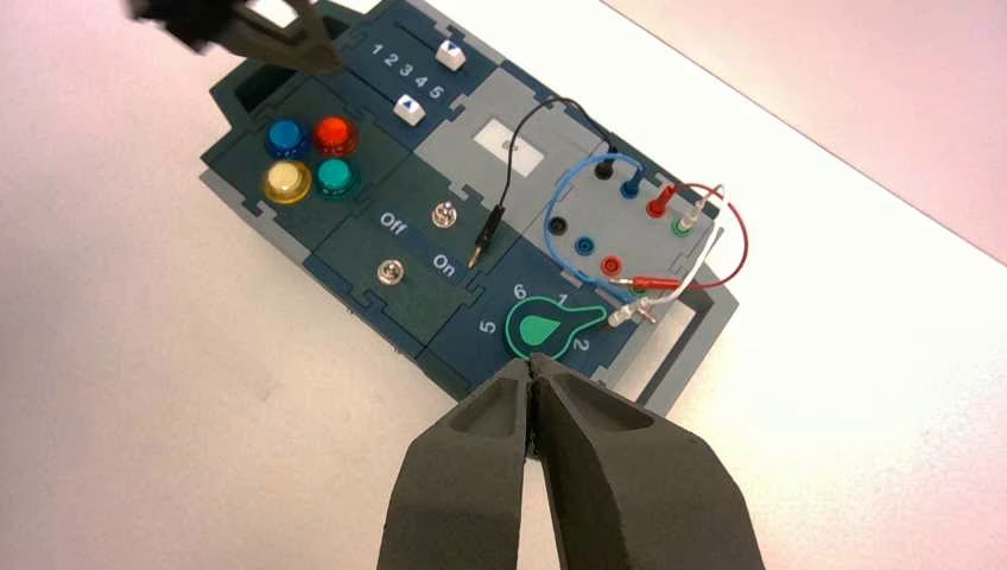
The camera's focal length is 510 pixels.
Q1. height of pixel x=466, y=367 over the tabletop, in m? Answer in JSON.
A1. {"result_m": 0.087}

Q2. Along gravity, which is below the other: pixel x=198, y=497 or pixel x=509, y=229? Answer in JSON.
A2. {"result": "pixel x=198, y=497"}

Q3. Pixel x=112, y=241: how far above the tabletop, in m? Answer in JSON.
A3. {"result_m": 0.000}

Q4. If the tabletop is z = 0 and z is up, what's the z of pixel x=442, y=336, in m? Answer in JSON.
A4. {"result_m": 0.087}

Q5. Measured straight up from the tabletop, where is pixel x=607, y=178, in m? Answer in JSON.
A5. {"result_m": 0.086}

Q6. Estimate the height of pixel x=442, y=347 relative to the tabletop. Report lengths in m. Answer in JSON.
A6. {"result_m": 0.087}

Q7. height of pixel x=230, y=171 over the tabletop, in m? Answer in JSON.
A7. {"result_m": 0.087}

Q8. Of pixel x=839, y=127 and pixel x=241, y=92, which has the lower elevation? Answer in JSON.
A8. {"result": "pixel x=839, y=127"}

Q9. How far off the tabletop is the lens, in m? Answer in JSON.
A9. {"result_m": 0.412}

